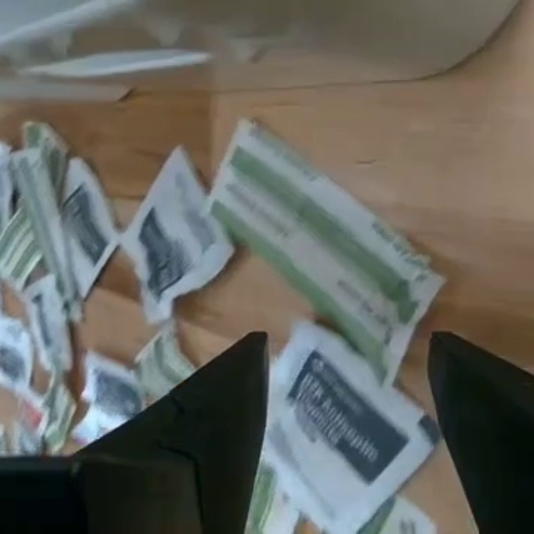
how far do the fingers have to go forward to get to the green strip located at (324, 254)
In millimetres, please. 33
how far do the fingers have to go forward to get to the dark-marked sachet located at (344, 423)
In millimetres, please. 17
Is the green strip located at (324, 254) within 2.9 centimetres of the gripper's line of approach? yes
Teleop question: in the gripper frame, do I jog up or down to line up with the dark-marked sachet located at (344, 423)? down
